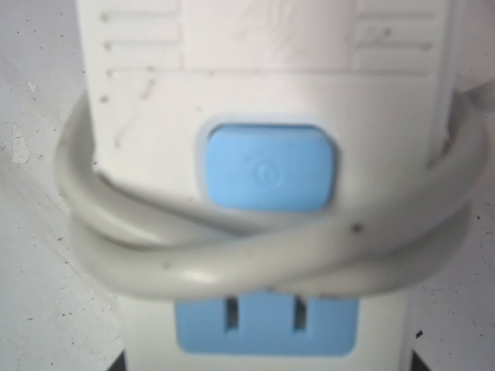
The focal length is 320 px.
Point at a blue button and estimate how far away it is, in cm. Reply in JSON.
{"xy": [269, 168], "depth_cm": 5.3}
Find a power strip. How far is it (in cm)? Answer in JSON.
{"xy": [266, 25], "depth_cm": 4.8}
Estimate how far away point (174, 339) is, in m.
0.061
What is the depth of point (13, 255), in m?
0.239
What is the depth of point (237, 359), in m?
0.062
